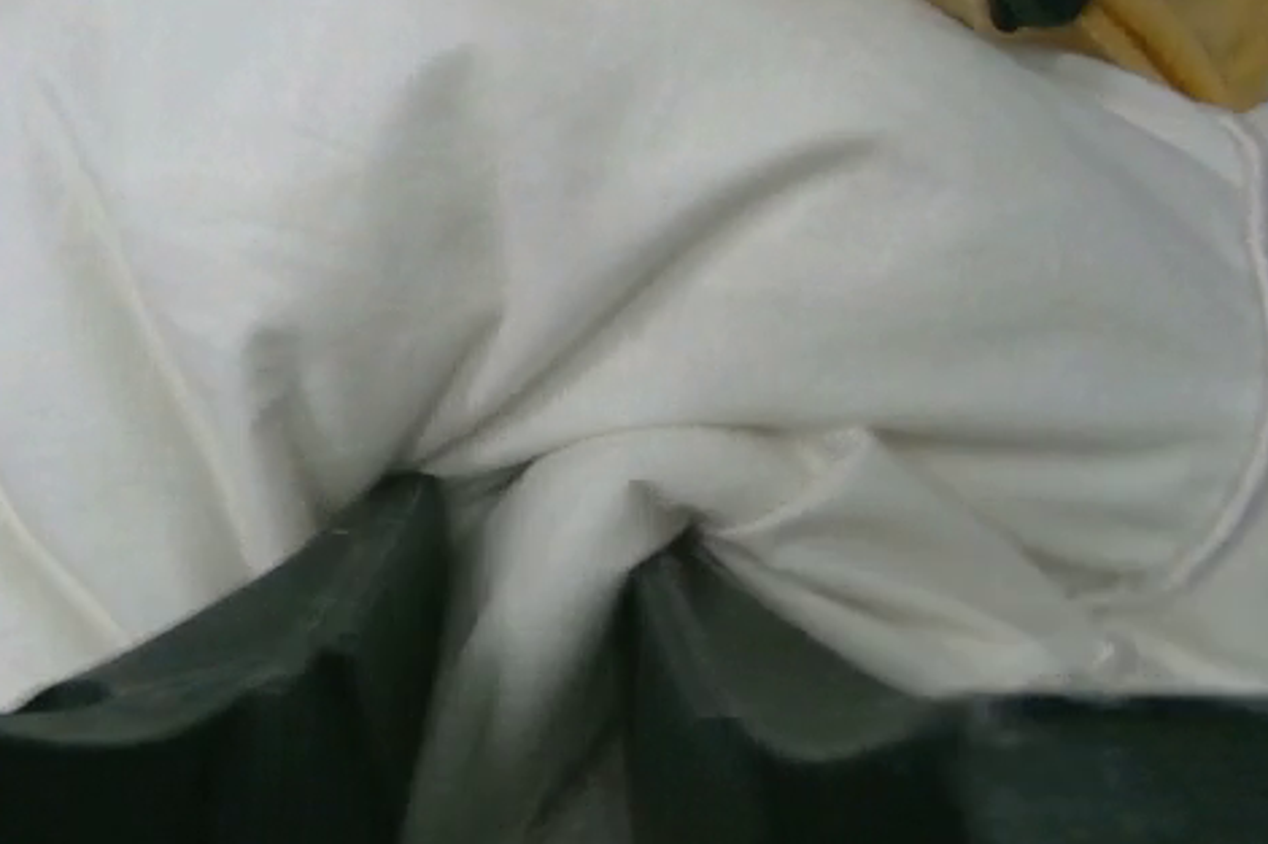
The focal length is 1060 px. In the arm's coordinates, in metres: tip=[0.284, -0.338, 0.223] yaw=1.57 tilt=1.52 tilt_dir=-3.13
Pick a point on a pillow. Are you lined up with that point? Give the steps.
Pillow: at (570, 184)
Where the gripper would land if lowered straight down: (521, 497)
Gap right in the image ≈ 0.022 m
Gap up in the image ≈ 0.009 m
Image right, in the arm's axes = (cos(yaw), sin(yaw)) = (cos(1.57), sin(1.57)) = (0.001, 1.000)
Image up, in the arm's axes = (-sin(yaw), cos(yaw)) = (-1.000, 0.001)
Move = gap right × image right + gap up × image up = 0.022 × (0.001, 1.000) + 0.009 × (-1.000, 0.001) = (-0.009, 0.022) m
Goal = tip + move = (0.284, -0.338) + (-0.009, 0.022) = (0.275, -0.316) m
Length of the move = √((-0.009)² + 0.022²) = 0.024 m
Lined up (within 0.02 m)? 0.024 ≥ 0.02, so no
